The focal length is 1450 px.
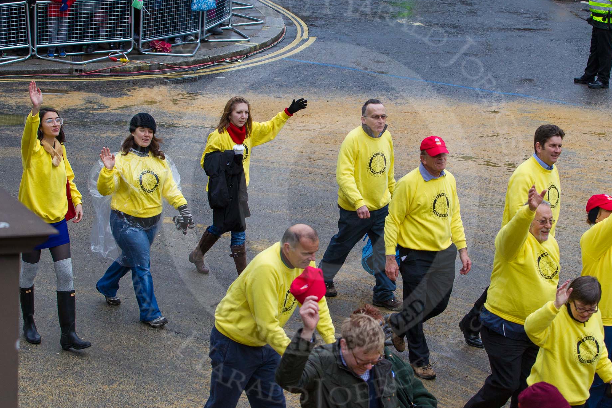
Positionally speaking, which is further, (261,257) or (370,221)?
(370,221)

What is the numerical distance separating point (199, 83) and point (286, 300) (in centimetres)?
1830

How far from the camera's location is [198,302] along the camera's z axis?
1355cm

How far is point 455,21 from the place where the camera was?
3616 centimetres

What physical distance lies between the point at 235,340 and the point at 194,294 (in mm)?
4962

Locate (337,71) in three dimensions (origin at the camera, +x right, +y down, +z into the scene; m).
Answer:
(0.63, -2.65, 28.83)

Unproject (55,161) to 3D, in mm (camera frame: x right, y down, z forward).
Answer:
(-1978, -334, 11447)

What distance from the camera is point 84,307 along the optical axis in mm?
12977

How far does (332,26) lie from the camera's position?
35.3 meters

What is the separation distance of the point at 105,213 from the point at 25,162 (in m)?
1.65

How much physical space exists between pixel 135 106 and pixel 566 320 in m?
15.5

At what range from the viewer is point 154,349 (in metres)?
11.9

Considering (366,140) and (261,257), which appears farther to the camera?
(366,140)

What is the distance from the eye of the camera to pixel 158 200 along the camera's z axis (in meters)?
12.5

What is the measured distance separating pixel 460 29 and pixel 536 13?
3.90 m

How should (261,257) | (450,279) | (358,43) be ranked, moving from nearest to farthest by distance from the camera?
(261,257), (450,279), (358,43)

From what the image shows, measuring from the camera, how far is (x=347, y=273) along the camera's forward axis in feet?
50.3

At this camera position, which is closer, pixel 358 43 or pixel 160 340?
pixel 160 340

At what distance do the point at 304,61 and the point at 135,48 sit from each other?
138 inches

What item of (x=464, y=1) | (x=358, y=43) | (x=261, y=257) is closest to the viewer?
(x=261, y=257)

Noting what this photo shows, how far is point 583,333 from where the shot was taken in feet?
30.0

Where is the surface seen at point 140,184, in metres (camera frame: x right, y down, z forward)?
(-1.40, -0.17, 12.23)

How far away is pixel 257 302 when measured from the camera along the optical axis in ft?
27.8
